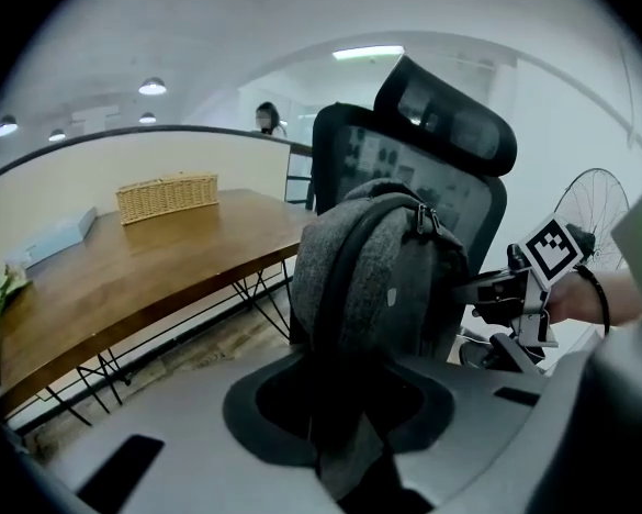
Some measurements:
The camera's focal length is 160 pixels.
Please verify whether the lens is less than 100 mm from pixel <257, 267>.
Nope
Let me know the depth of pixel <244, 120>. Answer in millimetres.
About 2244 mm
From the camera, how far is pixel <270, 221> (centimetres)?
About 42.2 cm
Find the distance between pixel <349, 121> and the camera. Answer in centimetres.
About 24.6 cm
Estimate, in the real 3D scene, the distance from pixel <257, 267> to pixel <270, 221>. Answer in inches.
About 7.5 in
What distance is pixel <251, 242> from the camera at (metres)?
About 0.309 m
